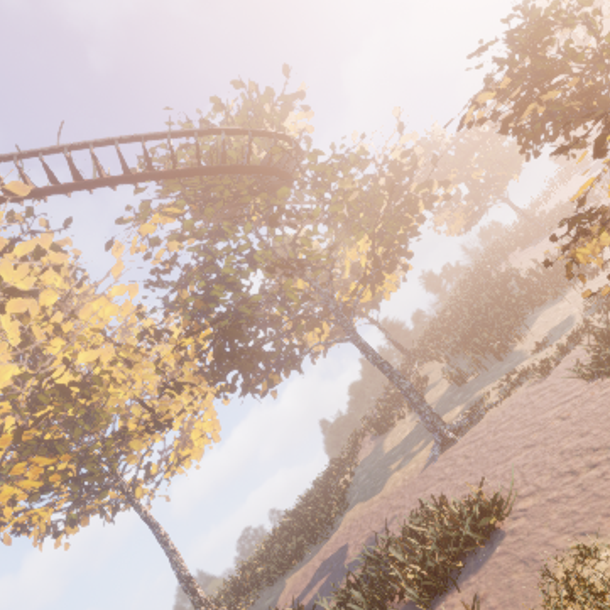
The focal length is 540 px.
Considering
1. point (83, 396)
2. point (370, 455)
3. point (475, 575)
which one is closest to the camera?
point (475, 575)

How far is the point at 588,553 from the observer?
9272 millimetres

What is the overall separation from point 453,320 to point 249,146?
25.2m

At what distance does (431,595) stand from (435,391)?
71.7ft

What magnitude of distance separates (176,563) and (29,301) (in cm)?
1509

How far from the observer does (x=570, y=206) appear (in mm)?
43263

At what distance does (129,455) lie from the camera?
2703cm

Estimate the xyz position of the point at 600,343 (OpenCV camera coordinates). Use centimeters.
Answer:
(891, 121, 1612)

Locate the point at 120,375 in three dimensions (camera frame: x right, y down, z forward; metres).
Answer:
(-10.62, 4.18, 31.18)

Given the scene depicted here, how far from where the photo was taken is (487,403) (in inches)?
880

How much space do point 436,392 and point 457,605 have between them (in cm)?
2226

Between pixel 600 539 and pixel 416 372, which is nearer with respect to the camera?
pixel 600 539

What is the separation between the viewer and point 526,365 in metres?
23.4

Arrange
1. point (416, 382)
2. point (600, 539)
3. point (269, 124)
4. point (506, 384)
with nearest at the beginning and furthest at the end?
1. point (600, 539)
2. point (506, 384)
3. point (269, 124)
4. point (416, 382)

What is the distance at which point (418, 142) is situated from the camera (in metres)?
45.8

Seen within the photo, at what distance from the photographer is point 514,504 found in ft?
41.0

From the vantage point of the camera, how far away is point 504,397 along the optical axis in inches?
848

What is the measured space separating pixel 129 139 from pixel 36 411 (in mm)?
14139

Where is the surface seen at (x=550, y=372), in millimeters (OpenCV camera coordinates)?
(9208, 2581, 20050)

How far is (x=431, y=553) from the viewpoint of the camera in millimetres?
12875

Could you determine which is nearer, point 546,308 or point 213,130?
point 213,130

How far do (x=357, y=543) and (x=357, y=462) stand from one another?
11325 mm

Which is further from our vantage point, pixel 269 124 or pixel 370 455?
pixel 370 455
